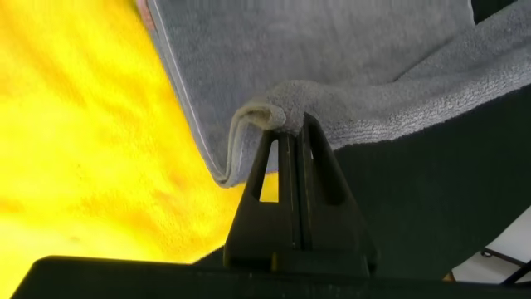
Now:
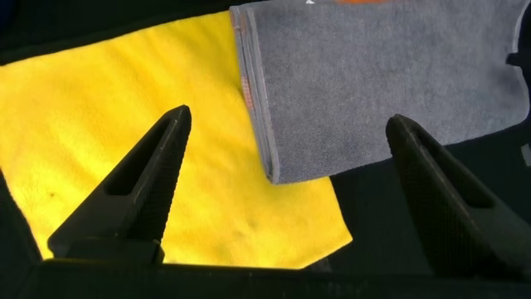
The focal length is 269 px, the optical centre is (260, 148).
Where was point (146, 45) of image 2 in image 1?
out of view
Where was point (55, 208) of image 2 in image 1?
out of view
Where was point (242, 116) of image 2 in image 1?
[145, 43]
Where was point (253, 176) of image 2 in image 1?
[170, 120]
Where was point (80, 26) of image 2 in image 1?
out of view
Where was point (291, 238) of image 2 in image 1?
[230, 194]
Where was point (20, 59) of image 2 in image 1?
out of view
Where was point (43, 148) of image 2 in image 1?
out of view
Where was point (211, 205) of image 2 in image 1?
[117, 162]
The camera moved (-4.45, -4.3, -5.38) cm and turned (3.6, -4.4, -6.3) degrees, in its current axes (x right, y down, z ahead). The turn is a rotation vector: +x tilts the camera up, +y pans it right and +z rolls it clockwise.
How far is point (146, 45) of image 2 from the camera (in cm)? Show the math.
Match in image 1: out of view, so can't triangulate
Depth by eye ≈ 24.8 cm
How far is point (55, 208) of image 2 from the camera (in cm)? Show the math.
Match in image 1: out of view, so can't triangulate
Depth by eye ≈ 23.2 cm
